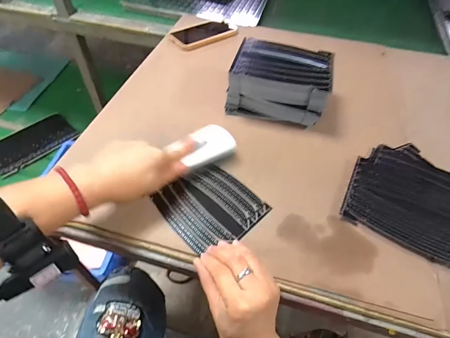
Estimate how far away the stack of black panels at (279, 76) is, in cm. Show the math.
Opposite edges: (228, 73), (332, 90)
True size: about 18.6 cm
Size in pixels = sqrt((332 - 228)^2 + (90 - 73)^2) = 105 px
Focal length: about 280 px
Depth = focal length * true size / size in pixels = 280 * 18.6 / 105 = 49.6 cm
